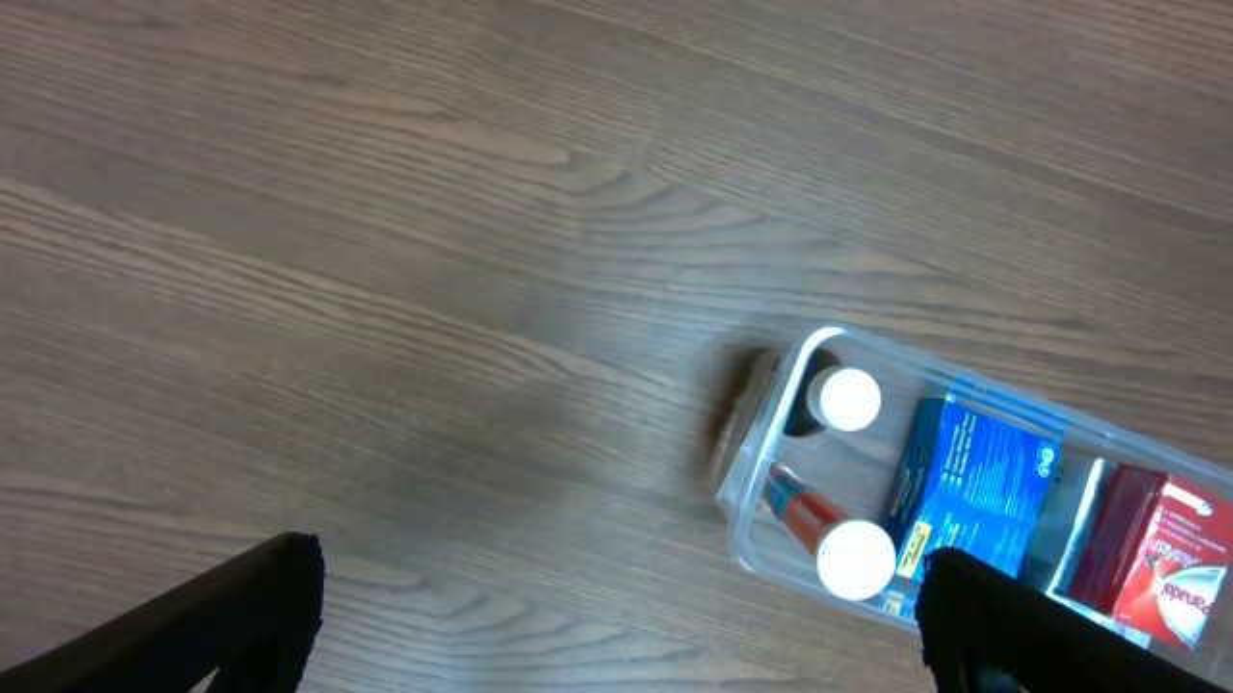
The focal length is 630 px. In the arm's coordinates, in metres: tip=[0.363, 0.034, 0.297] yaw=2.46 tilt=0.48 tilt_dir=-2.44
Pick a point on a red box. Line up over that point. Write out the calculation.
Red box: at (1149, 576)
Spot straight below the gripper: (571, 409)
Offset right in the image ~ 0.319 m
Offset up in the image ~ -0.085 m
Image right, in the arm's axes = (cos(yaw), sin(yaw)) = (cos(2.46), sin(2.46)) = (-0.777, 0.630)
Image up, in the arm's axes = (-sin(yaw), cos(yaw)) = (-0.630, -0.777)
Move = offset right * image right + offset up * image up = 0.319 * (-0.777, 0.630) + (-0.085) * (-0.630, -0.777) = (-0.194, 0.267) m
New position = tip + move = (0.363, 0.034) + (-0.194, 0.267) = (0.169, 0.301) m
Length of the move = sqrt((-0.194)**2 + 0.267**2) = 0.330 m
Already lined up (within 0.02 m)? 0.330 >= 0.02, so no
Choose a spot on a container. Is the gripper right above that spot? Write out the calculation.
Container: at (844, 462)
Spot straight below the gripper: (571, 409)
Offset right in the image ~ 0.180 m
Offset up in the image ~ -0.034 m
Image right, in the arm's axes = (cos(yaw), sin(yaw)) = (cos(2.46), sin(2.46)) = (-0.777, 0.630)
Image up, in the arm's axes = (-sin(yaw), cos(yaw)) = (-0.630, -0.777)
Move = offset right * image right + offset up * image up = 0.180 * (-0.777, 0.630) + (-0.034) * (-0.630, -0.777) = (-0.118, 0.140) m
New position = tip + move = (0.363, 0.034) + (-0.118, 0.140) = (0.245, 0.174) m
Length of the move = sqrt((-0.118)**2 + 0.140**2) = 0.183 m
Lined up (within 0.02 m)? 0.183 >= 0.02, so no
